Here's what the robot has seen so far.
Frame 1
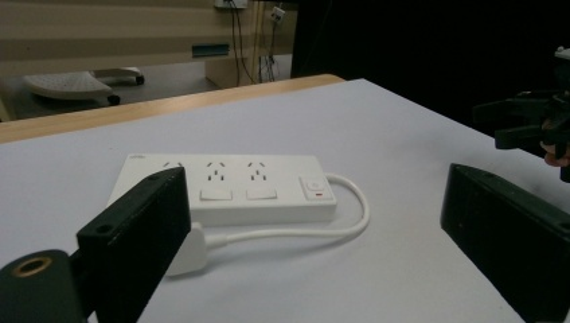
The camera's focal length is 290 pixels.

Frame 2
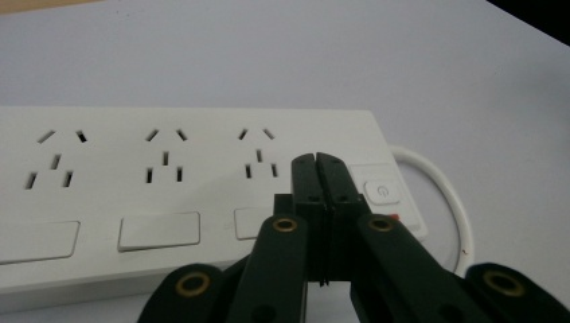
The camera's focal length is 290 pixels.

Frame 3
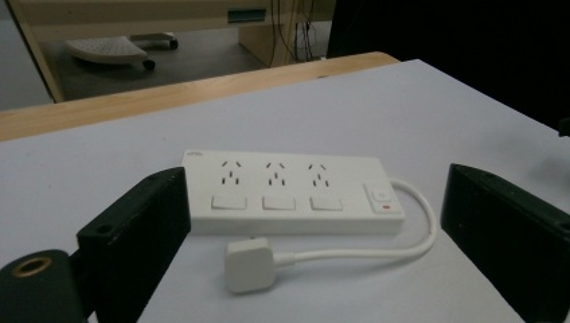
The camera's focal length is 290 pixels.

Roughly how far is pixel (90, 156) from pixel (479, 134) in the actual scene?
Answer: Around 52.8 cm
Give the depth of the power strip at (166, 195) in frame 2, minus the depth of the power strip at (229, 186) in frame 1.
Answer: -16.7 cm
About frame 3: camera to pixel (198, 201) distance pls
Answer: Around 25.1 cm
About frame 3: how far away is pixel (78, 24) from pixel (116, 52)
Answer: Around 43.2 cm
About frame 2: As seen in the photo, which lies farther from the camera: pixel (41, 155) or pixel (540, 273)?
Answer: Pixel (540, 273)
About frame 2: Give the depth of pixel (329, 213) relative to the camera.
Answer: Around 8.0 cm
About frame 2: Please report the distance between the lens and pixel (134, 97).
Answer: Around 18.5 cm
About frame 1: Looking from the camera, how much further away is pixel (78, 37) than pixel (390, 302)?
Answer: Around 92.9 cm
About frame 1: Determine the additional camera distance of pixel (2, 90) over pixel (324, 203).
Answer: Around 97.0 cm
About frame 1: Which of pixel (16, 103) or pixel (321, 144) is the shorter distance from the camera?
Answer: Pixel (321, 144)
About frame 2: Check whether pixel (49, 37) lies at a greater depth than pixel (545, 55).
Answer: No
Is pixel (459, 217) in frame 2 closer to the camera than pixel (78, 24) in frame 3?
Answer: Yes
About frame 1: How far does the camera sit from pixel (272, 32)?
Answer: Around 168.4 cm
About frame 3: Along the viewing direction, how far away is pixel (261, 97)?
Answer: Around 43.9 cm
